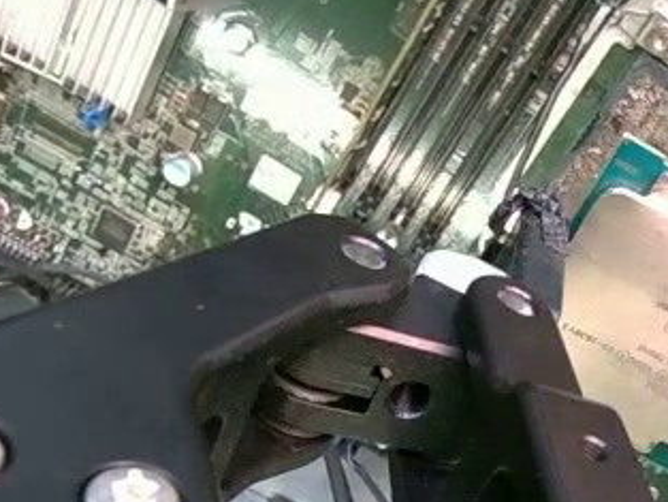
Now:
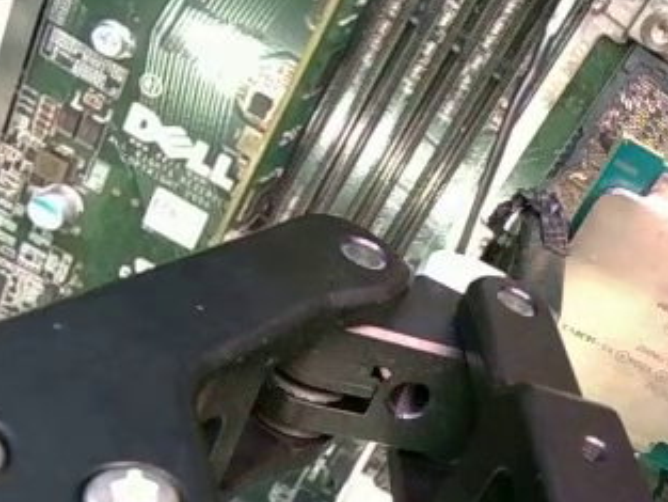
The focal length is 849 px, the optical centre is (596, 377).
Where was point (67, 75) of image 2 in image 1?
[200, 66]
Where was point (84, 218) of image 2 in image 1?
[202, 178]
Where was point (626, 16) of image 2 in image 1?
[634, 28]
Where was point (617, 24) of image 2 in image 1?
[628, 35]
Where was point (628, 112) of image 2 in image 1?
[634, 101]
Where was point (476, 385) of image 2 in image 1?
on the gripper
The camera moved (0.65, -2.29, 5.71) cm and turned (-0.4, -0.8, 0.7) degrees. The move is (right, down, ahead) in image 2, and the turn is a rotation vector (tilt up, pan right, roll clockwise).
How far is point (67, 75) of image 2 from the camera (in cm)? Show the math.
Match in image 1: (200, 66)
Lens distortion: too large to triangulate
Depth ≈ 18.9 cm
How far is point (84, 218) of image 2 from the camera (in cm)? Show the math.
Match in image 1: (202, 178)
Lens distortion: too large to triangulate
Depth ≈ 20.7 cm
